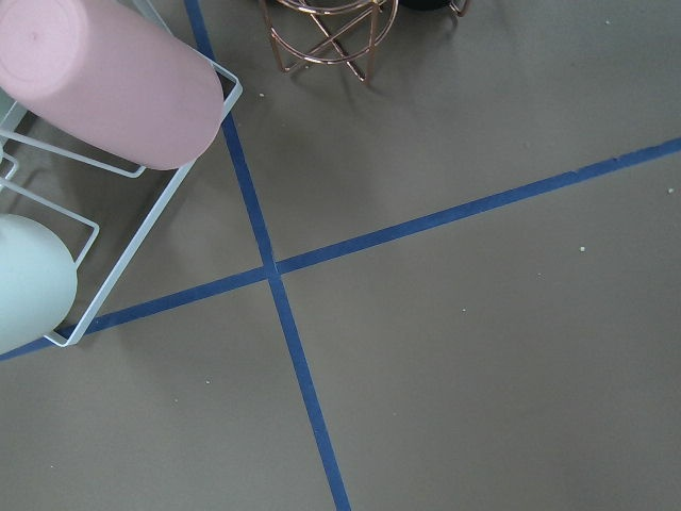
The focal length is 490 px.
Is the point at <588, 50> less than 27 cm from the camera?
no

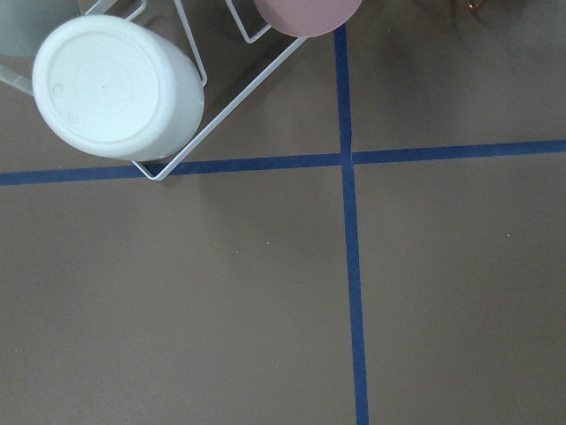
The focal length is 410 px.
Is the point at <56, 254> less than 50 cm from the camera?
yes

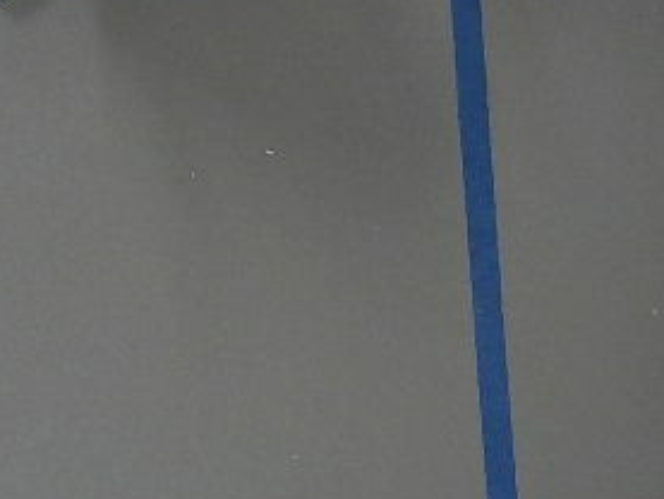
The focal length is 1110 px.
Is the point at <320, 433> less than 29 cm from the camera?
no

